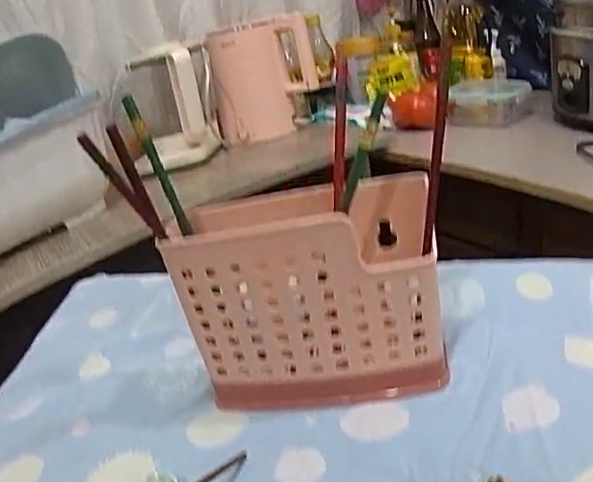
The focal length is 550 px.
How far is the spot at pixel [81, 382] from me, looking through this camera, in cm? Approximately 49.6 centimetres.
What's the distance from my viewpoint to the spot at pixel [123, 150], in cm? Estimated at 34.5 centimetres.
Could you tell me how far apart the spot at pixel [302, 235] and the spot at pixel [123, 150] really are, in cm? Best guess: 12.9 centimetres.
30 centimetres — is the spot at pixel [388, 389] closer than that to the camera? no
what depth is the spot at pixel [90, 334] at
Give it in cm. Depth: 57.0 centimetres.
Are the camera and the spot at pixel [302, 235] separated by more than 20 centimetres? yes
